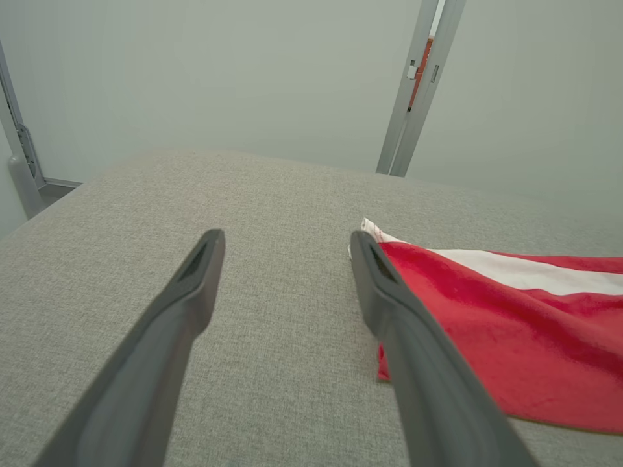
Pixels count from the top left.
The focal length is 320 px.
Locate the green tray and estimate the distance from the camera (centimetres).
I'd need a view that shows the green tray, and this one doesn't.

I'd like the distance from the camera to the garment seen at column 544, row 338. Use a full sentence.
In camera coordinates, the garment seen at column 544, row 338 has a depth of 23.0 centimeters.

